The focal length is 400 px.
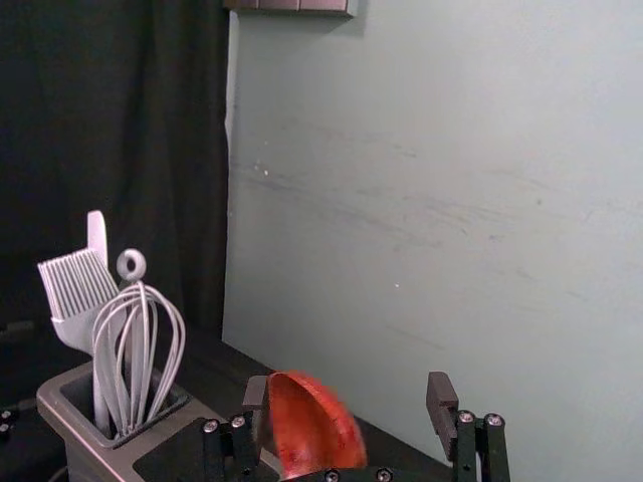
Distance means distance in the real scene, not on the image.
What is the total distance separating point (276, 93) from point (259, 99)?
43 millimetres

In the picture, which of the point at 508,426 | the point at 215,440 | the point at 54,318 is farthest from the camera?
the point at 508,426

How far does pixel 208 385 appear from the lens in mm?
507

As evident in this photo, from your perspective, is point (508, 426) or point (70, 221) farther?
point (70, 221)

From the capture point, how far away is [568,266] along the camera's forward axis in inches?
22.82

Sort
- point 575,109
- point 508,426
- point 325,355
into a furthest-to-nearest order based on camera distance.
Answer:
point 325,355, point 508,426, point 575,109

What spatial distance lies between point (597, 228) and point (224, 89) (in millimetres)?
690

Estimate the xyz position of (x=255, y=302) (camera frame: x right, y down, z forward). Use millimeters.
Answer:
(-152, 142, 921)

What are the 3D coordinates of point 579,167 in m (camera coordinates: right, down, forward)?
(0.358, -0.104, 0.544)

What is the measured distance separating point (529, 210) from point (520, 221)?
21mm

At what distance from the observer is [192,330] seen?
1.967 ft

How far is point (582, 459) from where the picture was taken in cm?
63.4

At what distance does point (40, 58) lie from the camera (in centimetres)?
61.1

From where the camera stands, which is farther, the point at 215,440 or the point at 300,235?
the point at 300,235

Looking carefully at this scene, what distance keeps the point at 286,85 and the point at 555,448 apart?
0.791 metres

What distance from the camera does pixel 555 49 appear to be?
1.729 ft

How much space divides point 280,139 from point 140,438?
2.131 ft

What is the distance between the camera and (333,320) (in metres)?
0.820

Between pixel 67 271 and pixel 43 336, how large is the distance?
39.8 cm

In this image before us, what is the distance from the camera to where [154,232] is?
0.835m

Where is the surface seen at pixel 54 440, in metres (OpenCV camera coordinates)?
(-0.258, 0.192, 0.379)

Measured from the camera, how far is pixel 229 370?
53.7cm
